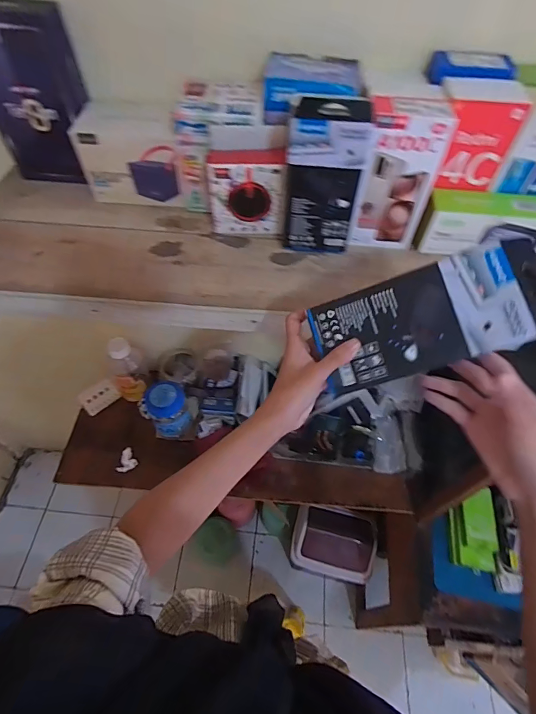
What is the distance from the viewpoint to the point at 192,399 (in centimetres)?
106.1

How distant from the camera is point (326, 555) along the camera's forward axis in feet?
4.12

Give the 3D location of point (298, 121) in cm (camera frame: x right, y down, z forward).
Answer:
(3.3, -25.9, 43.3)

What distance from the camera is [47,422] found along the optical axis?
1595mm

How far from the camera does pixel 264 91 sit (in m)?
0.50

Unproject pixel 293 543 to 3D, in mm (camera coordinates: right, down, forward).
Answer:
(85, 612, 1292)

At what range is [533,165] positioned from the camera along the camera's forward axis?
1.672 ft

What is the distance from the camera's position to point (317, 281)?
531 millimetres

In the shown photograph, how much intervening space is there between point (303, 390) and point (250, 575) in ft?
4.43

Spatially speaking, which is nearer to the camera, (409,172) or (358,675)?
(409,172)

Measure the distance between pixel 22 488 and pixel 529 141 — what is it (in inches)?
73.38

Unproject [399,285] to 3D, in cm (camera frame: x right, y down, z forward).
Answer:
(12.3, -6.7, 36.7)

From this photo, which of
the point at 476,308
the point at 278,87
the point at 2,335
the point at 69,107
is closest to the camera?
the point at 476,308

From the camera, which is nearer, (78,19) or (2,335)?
(78,19)

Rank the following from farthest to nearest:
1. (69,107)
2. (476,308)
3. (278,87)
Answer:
(69,107) → (278,87) → (476,308)

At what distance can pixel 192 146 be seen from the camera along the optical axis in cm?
53.7

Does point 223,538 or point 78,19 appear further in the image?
point 223,538

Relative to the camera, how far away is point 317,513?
127.1cm

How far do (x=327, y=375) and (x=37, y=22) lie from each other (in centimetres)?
57.1

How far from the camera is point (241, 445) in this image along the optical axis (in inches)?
15.22

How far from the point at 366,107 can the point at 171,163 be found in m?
0.28

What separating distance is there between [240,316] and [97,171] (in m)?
0.31

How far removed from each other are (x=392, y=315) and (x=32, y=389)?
1520mm
